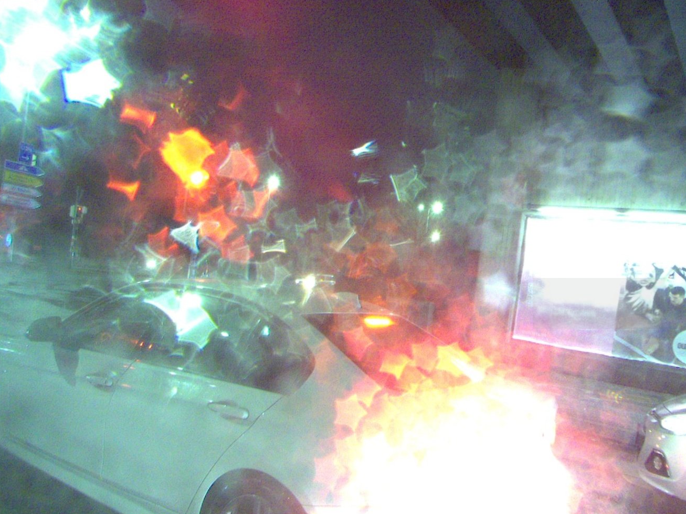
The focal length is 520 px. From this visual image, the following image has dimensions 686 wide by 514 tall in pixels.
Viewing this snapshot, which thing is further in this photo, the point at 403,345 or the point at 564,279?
the point at 564,279

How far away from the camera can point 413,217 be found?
35044 mm

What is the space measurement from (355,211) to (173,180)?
3728cm

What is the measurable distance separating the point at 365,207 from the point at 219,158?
38.2 meters

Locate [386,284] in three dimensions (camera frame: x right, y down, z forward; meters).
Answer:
(1.47, 0.90, 17.15)

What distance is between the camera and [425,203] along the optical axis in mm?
39285

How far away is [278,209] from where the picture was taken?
7728 centimetres

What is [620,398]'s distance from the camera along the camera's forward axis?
8635 millimetres

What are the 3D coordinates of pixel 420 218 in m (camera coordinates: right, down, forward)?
(5.77, -2.71, 38.51)

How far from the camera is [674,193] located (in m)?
9.44

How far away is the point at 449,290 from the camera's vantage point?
14794mm

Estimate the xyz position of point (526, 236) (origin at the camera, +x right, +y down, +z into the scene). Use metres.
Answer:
(3.82, -0.41, 10.65)

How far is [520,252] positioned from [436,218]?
25.5m

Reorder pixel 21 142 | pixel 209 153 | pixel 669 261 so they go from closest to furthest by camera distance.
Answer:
1. pixel 669 261
2. pixel 21 142
3. pixel 209 153

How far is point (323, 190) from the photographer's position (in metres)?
30.2

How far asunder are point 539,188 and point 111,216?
1897 inches

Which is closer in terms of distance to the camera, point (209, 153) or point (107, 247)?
point (107, 247)

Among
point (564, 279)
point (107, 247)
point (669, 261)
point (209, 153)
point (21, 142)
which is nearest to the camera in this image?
point (669, 261)

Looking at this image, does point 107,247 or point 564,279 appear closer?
point 564,279

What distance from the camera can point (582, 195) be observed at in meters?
10.3

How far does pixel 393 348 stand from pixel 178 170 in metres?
63.9

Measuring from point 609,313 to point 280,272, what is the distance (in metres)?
61.7

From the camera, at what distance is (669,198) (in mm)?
9433
